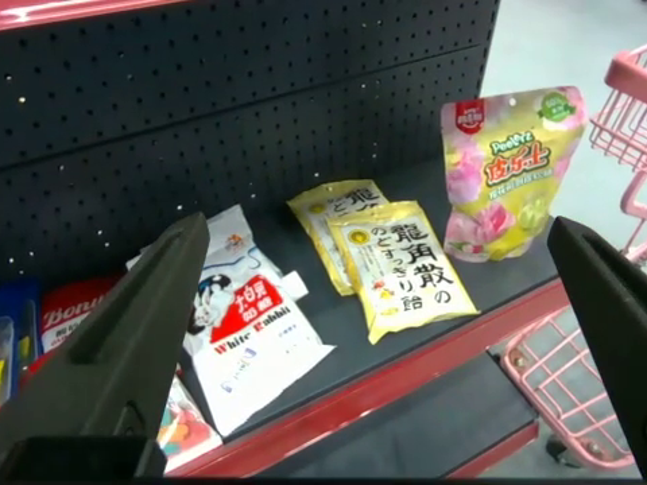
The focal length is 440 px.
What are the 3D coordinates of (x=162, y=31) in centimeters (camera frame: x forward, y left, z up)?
(45.3, 16.1, 21.1)

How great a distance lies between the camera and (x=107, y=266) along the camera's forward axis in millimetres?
590

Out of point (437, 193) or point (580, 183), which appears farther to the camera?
point (580, 183)

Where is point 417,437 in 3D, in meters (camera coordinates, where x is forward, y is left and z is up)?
(0.802, -0.174, -0.361)

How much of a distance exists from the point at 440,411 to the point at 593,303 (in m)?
0.806

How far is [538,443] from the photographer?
875mm

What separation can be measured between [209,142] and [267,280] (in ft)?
0.616

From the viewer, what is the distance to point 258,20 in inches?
19.09

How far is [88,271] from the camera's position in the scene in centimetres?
58.2

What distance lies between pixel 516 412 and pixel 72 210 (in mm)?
813

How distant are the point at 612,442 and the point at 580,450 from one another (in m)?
0.126

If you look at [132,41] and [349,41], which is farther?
[349,41]

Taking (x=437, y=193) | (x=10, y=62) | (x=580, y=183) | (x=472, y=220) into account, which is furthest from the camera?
(x=580, y=183)

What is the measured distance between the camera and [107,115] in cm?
47.8

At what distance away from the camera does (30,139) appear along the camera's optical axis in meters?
0.462

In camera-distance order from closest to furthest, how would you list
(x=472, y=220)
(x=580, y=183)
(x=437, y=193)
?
(x=472, y=220)
(x=437, y=193)
(x=580, y=183)

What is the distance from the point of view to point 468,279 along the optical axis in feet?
1.788

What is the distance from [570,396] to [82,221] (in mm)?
938

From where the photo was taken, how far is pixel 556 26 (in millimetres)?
2478

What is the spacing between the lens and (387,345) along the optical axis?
1.590ft

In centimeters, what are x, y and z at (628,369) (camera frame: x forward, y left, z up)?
(8.9, -6.5, -2.7)

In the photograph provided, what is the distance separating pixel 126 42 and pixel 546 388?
94.7cm

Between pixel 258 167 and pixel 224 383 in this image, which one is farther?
pixel 258 167
